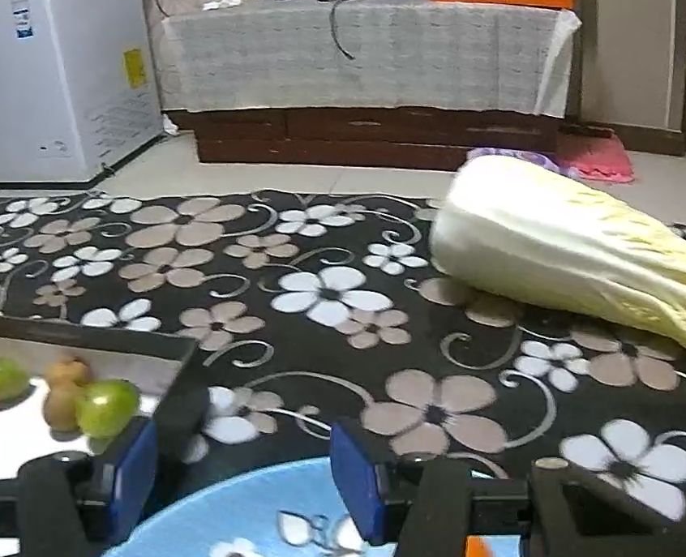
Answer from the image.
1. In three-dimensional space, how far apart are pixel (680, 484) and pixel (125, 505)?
I'd say 26.1 centimetres.
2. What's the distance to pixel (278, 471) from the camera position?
I'd say 23.0 centimetres.
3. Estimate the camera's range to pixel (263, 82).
That's 177.0 centimetres.
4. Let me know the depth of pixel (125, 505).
I'd estimate 9.7 centimetres.
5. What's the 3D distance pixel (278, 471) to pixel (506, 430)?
The distance is about 12.5 centimetres.
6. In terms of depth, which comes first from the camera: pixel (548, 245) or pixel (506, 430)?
pixel (506, 430)
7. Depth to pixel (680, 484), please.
24.8 centimetres.
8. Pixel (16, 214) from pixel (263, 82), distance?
My estimate is 132.5 centimetres.
